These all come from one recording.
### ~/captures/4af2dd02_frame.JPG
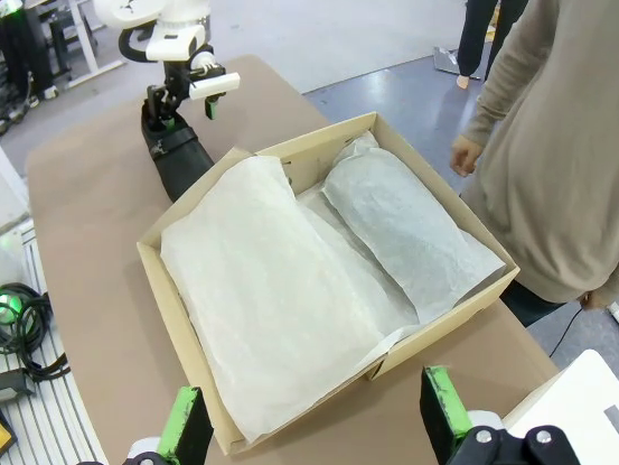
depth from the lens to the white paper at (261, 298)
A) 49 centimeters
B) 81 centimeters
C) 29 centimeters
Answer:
A)
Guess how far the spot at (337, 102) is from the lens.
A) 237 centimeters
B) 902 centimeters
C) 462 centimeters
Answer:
A)
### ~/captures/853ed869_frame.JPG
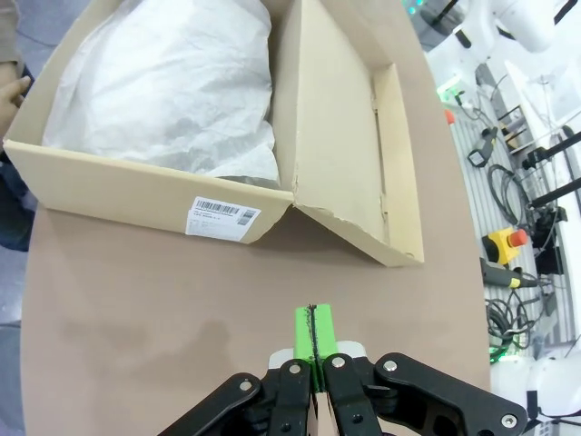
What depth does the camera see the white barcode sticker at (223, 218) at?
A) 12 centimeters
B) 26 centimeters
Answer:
B)
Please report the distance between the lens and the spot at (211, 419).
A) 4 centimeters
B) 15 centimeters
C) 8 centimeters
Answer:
C)
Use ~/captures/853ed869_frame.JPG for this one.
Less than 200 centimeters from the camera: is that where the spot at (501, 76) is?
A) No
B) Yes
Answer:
B)
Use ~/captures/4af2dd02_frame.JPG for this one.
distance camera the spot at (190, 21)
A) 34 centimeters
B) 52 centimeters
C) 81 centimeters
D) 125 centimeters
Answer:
B)
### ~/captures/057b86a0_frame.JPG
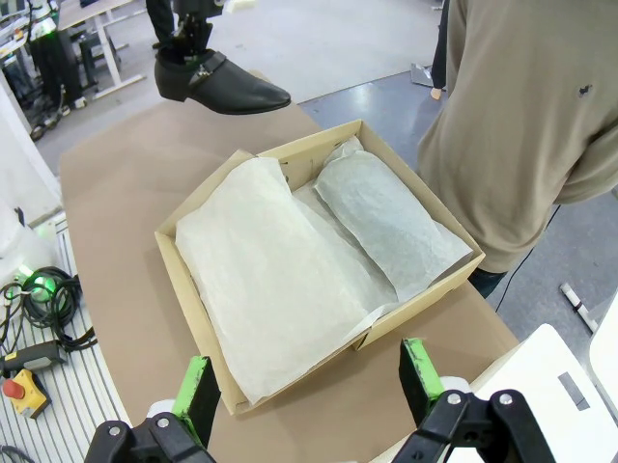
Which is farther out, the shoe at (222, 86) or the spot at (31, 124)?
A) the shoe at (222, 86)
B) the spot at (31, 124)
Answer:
B)
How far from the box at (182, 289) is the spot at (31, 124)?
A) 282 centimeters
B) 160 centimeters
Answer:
A)
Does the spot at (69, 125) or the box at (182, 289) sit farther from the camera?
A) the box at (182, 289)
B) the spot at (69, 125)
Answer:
B)
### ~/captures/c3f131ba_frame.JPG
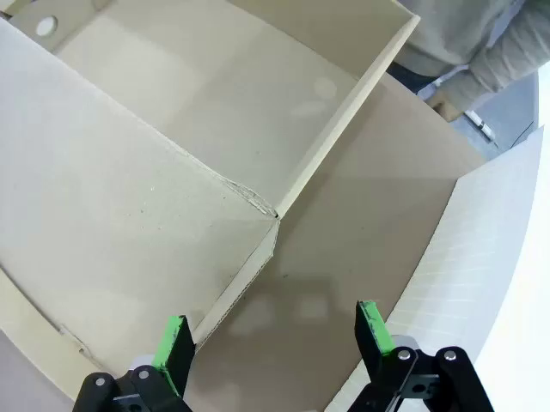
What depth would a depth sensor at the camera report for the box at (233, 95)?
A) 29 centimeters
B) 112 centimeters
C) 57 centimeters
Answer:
A)
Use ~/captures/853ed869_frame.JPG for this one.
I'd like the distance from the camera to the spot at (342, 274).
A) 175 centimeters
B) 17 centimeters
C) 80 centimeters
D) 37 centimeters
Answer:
D)
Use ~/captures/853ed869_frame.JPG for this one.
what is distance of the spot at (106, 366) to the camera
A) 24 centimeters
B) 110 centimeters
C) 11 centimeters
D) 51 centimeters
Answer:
A)
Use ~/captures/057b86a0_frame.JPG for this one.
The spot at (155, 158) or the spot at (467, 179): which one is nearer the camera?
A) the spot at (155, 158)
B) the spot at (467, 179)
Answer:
B)
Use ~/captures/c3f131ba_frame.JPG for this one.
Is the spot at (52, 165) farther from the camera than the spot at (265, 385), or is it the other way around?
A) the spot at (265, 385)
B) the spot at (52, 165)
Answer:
A)
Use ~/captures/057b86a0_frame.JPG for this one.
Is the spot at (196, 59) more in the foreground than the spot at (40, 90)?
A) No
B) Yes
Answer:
B)
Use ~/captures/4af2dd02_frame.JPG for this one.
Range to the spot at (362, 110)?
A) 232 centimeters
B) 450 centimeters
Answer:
A)
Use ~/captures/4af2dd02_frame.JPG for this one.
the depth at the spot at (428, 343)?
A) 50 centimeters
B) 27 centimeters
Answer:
A)
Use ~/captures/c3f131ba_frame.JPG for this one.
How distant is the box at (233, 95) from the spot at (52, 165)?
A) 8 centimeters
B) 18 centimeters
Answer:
B)
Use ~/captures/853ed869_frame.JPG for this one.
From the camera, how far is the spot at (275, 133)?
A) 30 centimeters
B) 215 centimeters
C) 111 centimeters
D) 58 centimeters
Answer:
A)
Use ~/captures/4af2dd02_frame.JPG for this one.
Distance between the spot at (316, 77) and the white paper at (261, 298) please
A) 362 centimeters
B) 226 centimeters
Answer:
B)
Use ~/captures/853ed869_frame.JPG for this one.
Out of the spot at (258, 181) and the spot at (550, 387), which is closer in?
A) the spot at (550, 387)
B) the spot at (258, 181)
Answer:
B)
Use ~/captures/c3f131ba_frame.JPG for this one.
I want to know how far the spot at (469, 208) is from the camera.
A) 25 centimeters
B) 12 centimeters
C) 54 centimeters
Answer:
A)
